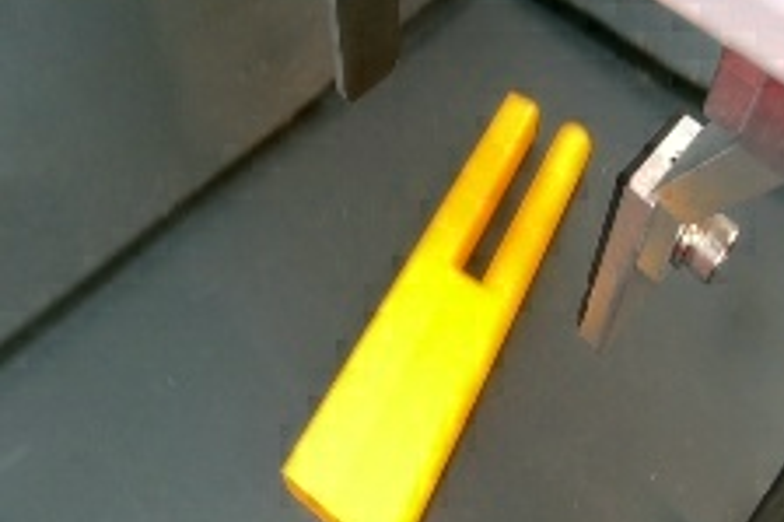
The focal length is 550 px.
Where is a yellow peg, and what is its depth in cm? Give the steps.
Location: (372, 460)
Opposite edges: (384, 302), (495, 354)
Size in the image = sqrt((495 - 384)^2 + (354 - 302)^2) = 123 px
Physical size: about 3.9 cm
Depth = focal length * physical size / size in the image = 550 * 3.9 / 123 = 17.4 cm
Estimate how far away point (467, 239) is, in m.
0.202
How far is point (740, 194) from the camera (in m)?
0.097
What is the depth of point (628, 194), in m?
0.108
